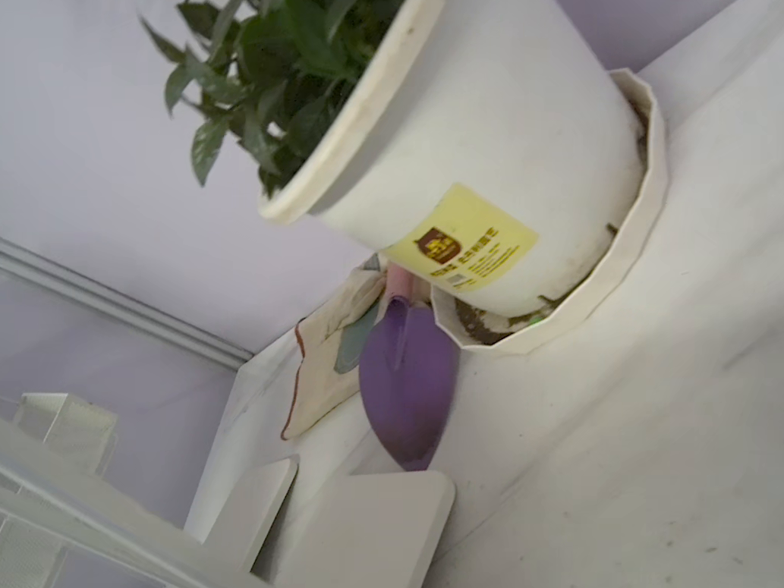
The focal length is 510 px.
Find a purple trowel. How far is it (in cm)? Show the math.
Location: (407, 382)
Endpoints: (383, 446), (430, 309)
Apparent span = sqrt((430 - 383)**2 + (446 - 309)**2) = 145 px
Real span ~ 8.8 cm
Distance = focal length * real span / apparent span = 510 * 8.8 / 145 = 31.0 cm
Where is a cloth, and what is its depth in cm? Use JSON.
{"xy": [331, 356], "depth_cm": 48.1}
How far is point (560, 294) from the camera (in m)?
0.262
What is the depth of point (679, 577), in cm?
17.3
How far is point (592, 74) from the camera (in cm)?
22.7
